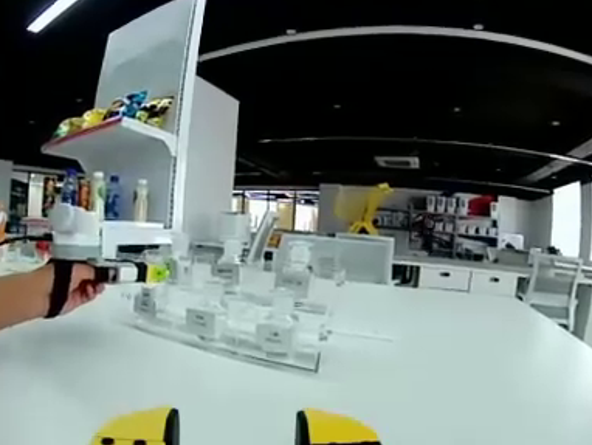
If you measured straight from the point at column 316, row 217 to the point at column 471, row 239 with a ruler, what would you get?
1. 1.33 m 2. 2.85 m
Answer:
2
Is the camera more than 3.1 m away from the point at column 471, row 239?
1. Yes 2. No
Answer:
1
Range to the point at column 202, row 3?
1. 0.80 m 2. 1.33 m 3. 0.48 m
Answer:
2
